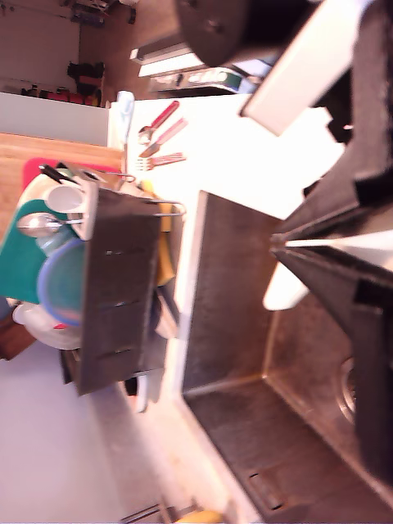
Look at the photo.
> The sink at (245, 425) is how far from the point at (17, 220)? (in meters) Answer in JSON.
{"result_m": 0.504}
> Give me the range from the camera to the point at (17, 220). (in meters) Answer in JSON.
{"result_m": 0.552}
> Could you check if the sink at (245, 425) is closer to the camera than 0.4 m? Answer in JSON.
{"result": false}
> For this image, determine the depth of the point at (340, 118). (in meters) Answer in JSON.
{"result_m": 0.213}
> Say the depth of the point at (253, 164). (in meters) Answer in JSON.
{"result_m": 0.448}
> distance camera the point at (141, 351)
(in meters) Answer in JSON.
{"result_m": 0.660}
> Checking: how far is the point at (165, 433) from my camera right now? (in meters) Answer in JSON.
{"result_m": 0.715}
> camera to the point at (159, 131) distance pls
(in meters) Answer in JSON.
{"result_m": 0.700}
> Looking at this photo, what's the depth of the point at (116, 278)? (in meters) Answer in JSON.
{"result_m": 0.570}
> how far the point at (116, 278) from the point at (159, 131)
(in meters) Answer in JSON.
{"result_m": 0.300}
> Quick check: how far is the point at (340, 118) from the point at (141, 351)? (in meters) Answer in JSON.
{"result_m": 0.547}
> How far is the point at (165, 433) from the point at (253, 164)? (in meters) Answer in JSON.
{"result_m": 0.543}
